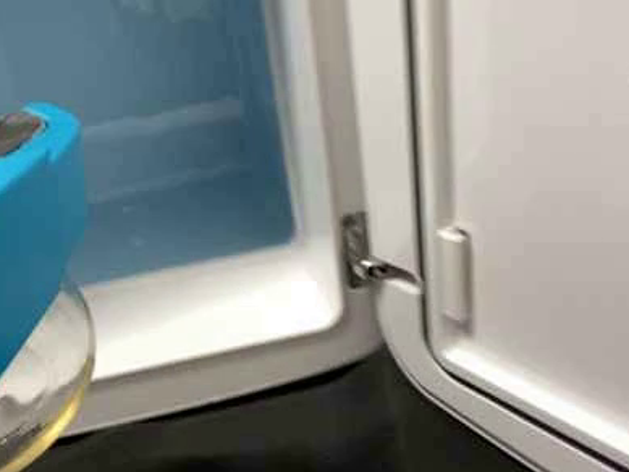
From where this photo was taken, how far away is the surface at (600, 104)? 19.1 centimeters from the camera.
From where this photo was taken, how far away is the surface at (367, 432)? 28.2 centimeters.
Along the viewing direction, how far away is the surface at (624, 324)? It's roughly 20.9 centimeters from the lens.
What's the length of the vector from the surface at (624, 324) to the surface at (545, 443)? Straight line: 5.6 centimeters.
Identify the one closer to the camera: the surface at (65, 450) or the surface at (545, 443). Should be the surface at (545, 443).
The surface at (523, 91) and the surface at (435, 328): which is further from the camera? Farther: the surface at (435, 328)
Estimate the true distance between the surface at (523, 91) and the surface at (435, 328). Just about 9.7 centimeters.
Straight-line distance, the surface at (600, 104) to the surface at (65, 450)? Looks like 24.2 centimeters.
